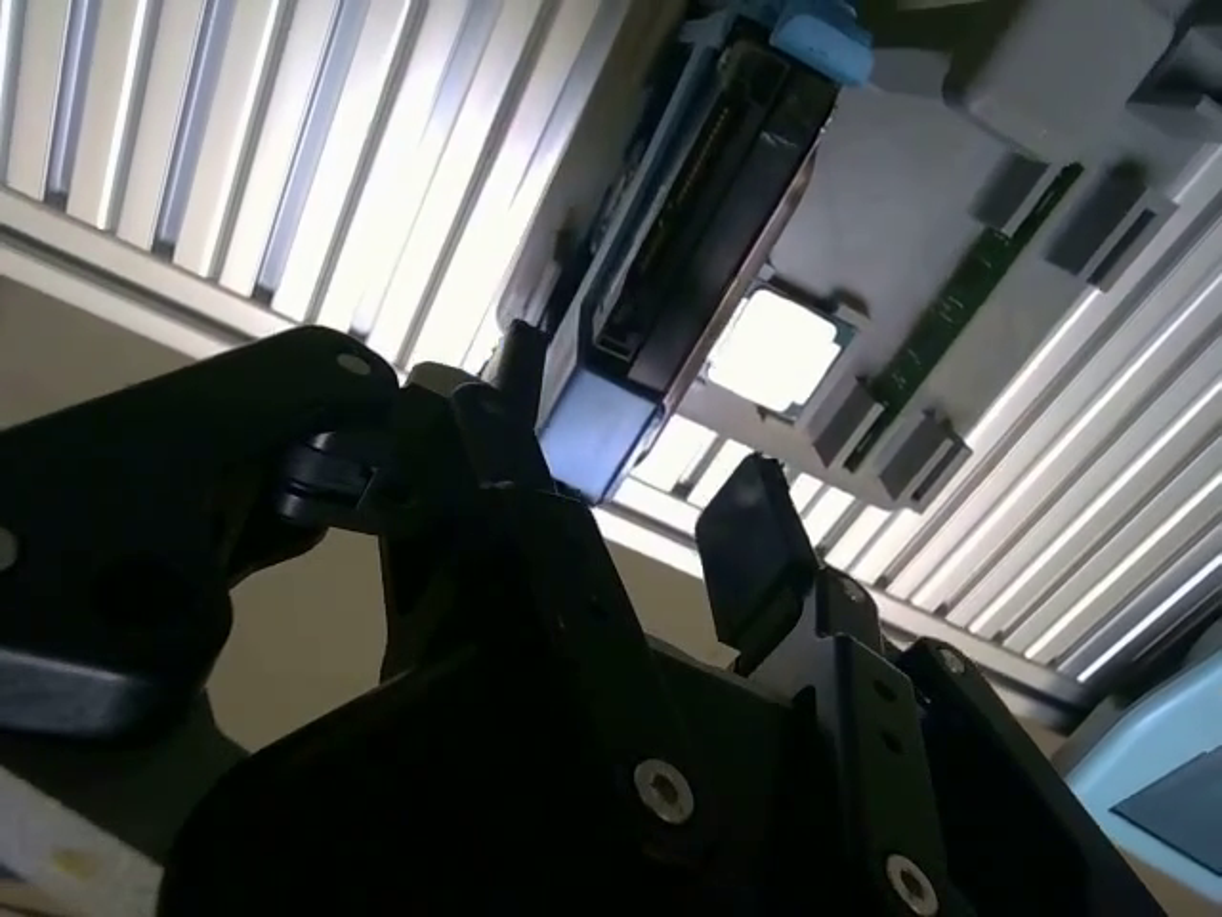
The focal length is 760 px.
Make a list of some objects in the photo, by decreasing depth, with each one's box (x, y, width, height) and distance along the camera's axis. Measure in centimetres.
1. light blue plastic object: [1065, 651, 157, 253], 37.3 cm
2. green circuit board: [846, 164, 237, 306], 27.4 cm
3. light blue plastic object: [538, 367, 125, 137], 15.7 cm
4. black rectangular module: [594, 29, 244, 365], 13.1 cm

